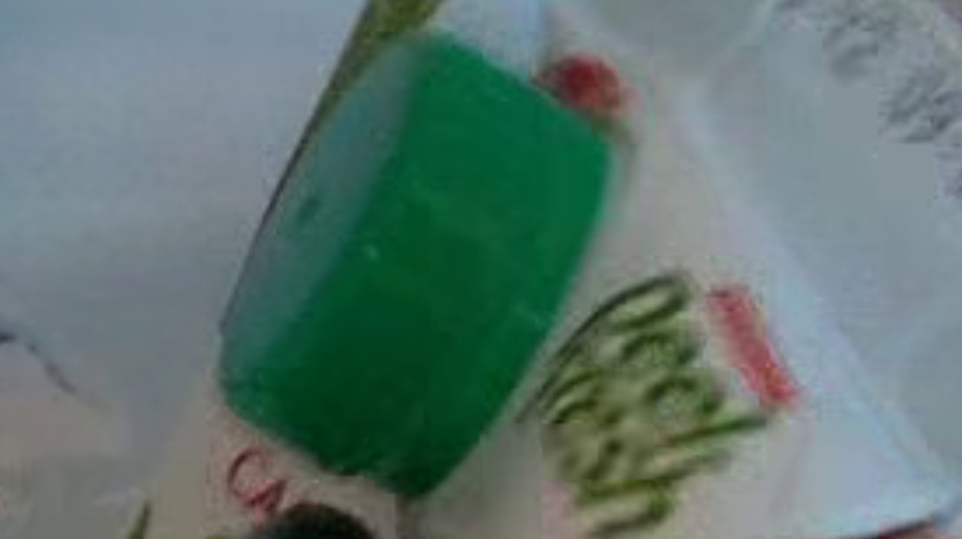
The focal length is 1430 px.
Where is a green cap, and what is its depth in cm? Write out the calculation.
Position in the image: (425, 232)
Edge pixels: (309, 453), (513, 78)
Size in the image = √((513 − 309)² + (453 − 78)²) = 427 px
Physical size ≈ 2.5 cm
Distance = focal length × physical size / size in the image = 1430 × 2.5 / 427 = 8.4 cm
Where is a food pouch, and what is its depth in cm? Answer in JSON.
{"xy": [676, 281], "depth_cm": 7.8}
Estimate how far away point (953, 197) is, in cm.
7.3
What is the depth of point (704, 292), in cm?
7.6
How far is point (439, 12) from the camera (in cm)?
9.3
